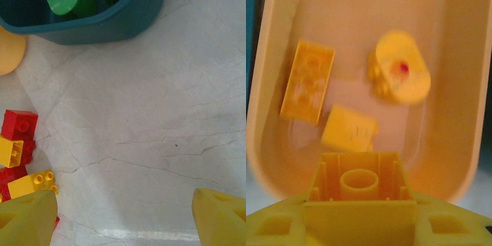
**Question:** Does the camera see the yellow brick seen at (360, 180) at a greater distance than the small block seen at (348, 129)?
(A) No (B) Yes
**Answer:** (A) No

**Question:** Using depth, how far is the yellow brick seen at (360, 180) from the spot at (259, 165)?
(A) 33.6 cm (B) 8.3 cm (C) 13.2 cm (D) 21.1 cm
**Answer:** (B) 8.3 cm

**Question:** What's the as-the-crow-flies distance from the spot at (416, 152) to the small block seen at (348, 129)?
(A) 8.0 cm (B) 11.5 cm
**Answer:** (A) 8.0 cm

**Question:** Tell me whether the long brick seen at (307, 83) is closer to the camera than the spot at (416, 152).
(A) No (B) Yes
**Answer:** (B) Yes

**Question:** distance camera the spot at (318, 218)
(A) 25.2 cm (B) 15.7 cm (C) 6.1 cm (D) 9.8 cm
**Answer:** (C) 6.1 cm

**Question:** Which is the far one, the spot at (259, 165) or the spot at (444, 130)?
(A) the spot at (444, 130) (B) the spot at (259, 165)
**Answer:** (A) the spot at (444, 130)

